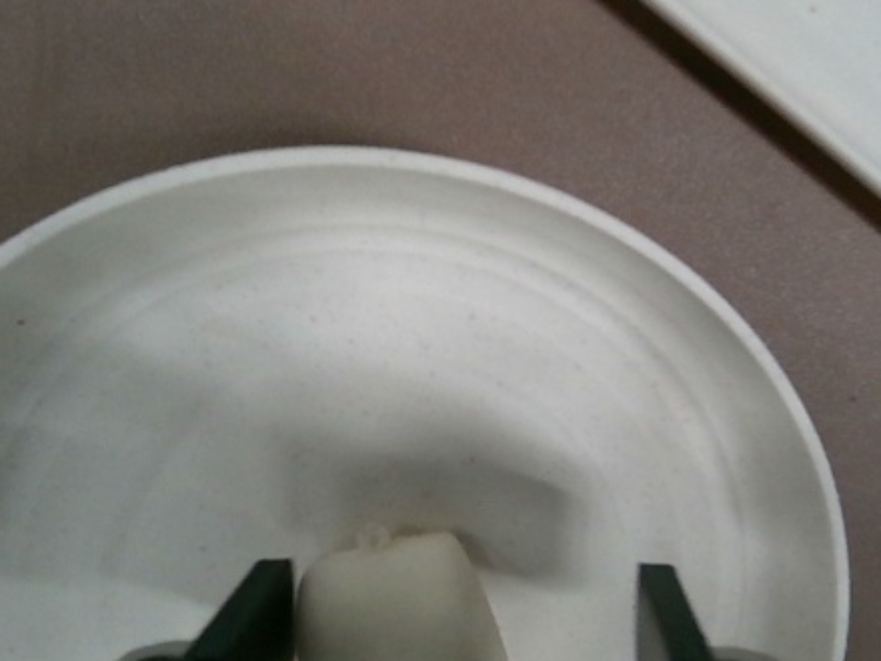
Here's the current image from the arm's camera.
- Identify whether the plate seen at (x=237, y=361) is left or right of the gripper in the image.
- Left
